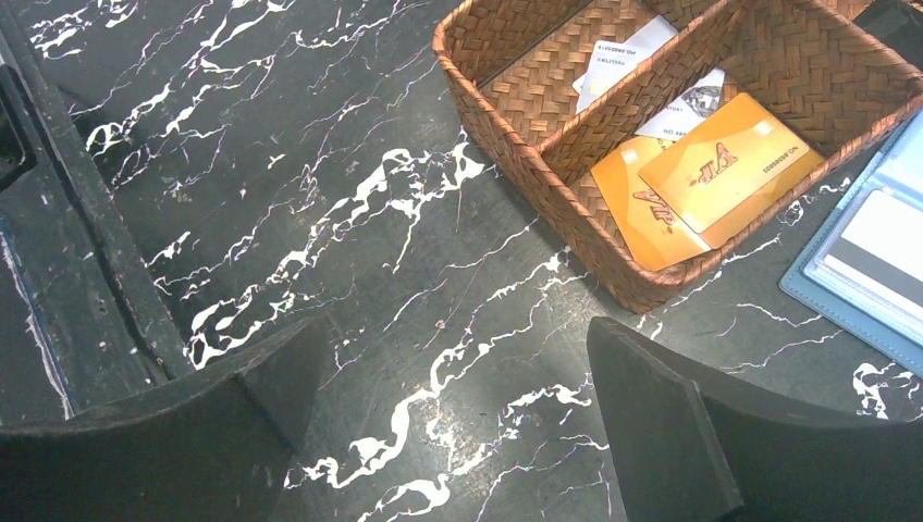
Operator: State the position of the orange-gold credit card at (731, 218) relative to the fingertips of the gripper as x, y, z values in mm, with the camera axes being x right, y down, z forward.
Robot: 162, -47, 129
